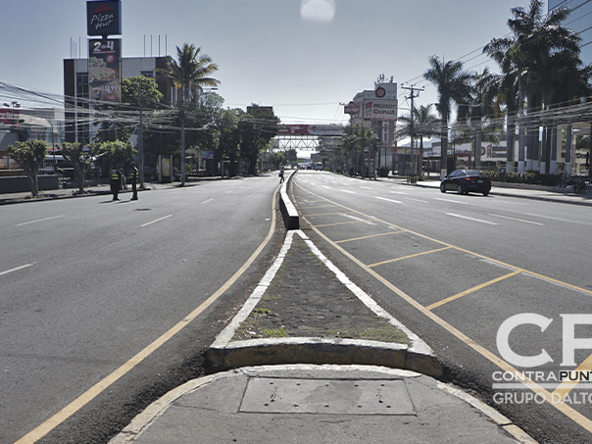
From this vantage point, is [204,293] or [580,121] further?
[580,121]

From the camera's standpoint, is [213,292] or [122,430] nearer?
[122,430]

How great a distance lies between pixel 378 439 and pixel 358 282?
4503 millimetres

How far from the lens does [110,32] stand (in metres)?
62.3

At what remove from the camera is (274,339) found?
478 cm

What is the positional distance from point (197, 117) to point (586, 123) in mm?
41838

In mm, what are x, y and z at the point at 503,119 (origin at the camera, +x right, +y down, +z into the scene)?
(20346, -10095, 47762)

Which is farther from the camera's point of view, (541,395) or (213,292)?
(213,292)

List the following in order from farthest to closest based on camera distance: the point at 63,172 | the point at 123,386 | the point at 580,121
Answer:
the point at 63,172 > the point at 580,121 > the point at 123,386

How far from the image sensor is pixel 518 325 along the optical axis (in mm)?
5475

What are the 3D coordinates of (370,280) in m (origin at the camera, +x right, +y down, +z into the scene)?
(1.19, 0.94, 7.86)

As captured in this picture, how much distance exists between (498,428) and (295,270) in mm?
5140

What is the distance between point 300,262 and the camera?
29.4 ft

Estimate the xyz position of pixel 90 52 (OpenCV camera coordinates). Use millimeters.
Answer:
(-25386, -20973, 61645)

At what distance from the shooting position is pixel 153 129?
5638 cm

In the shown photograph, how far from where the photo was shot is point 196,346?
4979 millimetres

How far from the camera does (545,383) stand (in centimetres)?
406

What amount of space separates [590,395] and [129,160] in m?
42.7

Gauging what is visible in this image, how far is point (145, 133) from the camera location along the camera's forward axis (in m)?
57.7

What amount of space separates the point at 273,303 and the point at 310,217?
11.4 m

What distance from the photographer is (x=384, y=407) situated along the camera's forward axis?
3.66 m

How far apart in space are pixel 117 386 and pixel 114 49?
64.8 metres

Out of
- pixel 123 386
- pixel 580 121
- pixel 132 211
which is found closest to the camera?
pixel 123 386
